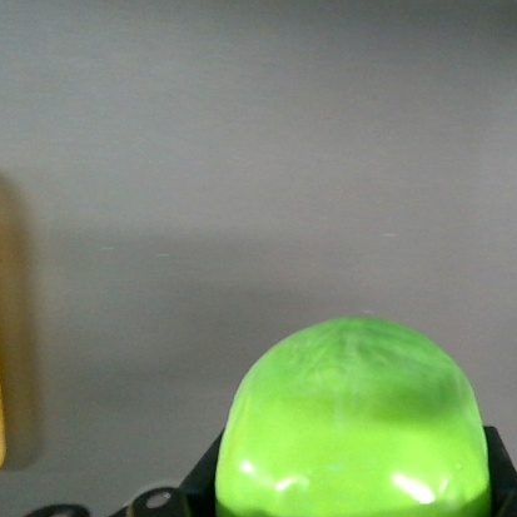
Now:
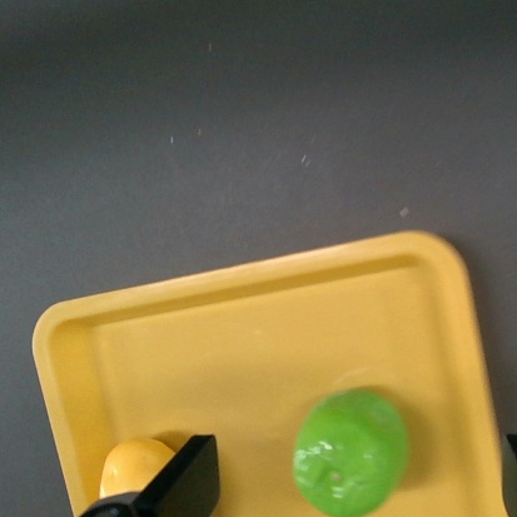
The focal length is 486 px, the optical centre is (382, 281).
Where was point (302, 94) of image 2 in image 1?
out of view
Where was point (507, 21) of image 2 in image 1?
[69, 2]
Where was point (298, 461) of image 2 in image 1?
out of view
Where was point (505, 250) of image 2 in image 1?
[42, 206]
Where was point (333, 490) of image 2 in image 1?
out of view
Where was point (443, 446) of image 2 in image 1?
out of view
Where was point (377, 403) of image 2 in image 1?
out of view
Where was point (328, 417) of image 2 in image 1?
out of view
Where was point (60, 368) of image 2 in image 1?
out of view
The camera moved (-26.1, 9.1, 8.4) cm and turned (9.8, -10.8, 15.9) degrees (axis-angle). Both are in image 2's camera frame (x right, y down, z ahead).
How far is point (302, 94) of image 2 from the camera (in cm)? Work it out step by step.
Match in image 1: out of view, so can't triangulate
Estimated depth ~ 32.8 cm
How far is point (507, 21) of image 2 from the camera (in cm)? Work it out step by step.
Match in image 1: (69, 2)
Lens distortion: small
Without the rotation = (69, 2) rotated by (-9.8, 10.8, -15.9) degrees = (157, 191)
Shift in x = 157 - 507 = -350 px
Pixels from centre = 157 - 382 = -225 px
Depth = (focal length * move right - pixels from centre * move ahead) / shift = (486 * (-26.1) - (-225) * 8.4) / (-350) = (-12684.6 - (-1890)) / (-350) = -10794.6 / (-350) = 30.8 cm
